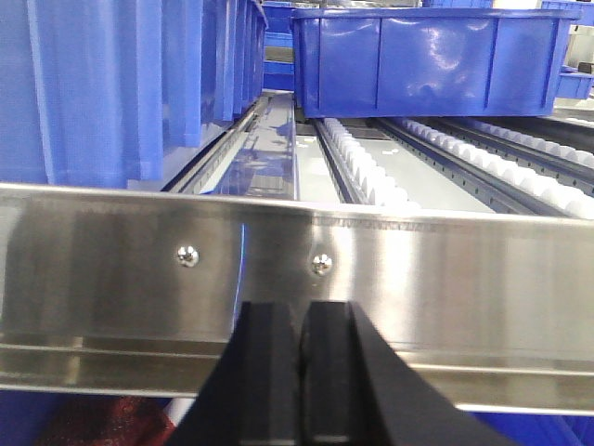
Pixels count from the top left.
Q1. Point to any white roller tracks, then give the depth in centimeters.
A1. (366, 172), 40 cm

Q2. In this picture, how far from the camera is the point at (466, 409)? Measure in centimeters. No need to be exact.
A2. about 20 cm

